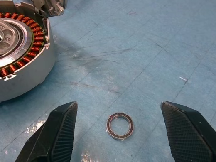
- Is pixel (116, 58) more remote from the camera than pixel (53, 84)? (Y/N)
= Y
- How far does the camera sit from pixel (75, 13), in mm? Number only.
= 199
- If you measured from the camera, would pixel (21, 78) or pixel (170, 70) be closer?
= pixel (21, 78)
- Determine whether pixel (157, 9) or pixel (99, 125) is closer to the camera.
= pixel (99, 125)
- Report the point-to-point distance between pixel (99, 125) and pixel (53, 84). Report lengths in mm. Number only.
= 55
